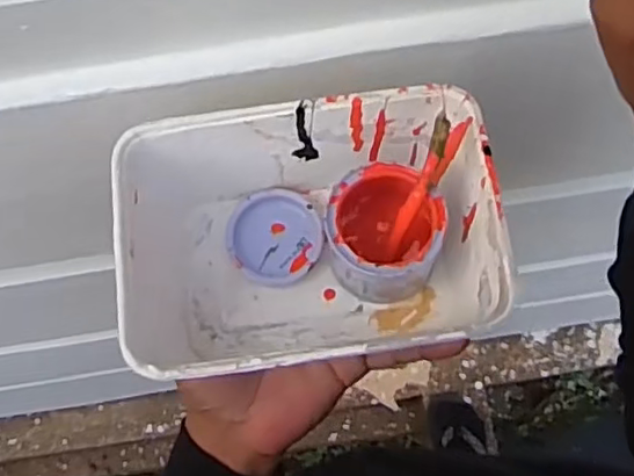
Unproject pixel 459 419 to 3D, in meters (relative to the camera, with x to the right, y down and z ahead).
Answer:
(0.297, 0.377, 1.487)

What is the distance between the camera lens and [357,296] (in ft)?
1.254

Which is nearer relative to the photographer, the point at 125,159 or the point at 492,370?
the point at 125,159

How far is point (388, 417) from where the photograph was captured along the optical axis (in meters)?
1.688

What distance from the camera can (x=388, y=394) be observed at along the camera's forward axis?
1.549 m

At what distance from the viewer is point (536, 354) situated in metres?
1.532

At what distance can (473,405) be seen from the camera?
1.502 metres

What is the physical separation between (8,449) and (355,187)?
1.527 meters

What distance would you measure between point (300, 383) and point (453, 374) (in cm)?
119.6

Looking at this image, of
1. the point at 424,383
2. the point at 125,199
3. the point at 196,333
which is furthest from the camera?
the point at 424,383

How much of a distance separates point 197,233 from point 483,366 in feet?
4.120

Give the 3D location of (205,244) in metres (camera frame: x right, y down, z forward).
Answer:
(-0.062, 0.004, 0.397)

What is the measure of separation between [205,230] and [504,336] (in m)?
1.266

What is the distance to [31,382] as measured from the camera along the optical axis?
1.645 metres

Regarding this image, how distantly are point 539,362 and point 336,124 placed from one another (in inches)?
51.53

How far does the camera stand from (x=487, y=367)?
154.5 cm

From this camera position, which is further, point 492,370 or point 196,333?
point 492,370

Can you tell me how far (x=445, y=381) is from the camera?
5.037 ft

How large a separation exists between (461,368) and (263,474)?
3.862 feet

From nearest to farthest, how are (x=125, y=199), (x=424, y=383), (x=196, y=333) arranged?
(x=125, y=199) → (x=196, y=333) → (x=424, y=383)

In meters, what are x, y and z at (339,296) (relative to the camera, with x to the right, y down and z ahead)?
(0.012, 0.031, 0.383)

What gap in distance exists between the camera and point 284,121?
346 mm

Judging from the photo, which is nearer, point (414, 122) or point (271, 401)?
point (414, 122)
